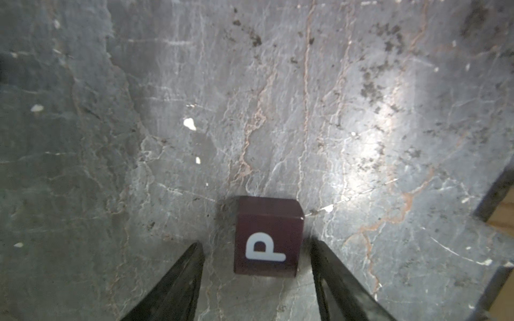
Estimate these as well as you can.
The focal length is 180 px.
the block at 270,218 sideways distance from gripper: Right 6 millimetres
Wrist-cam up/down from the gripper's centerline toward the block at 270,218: Up
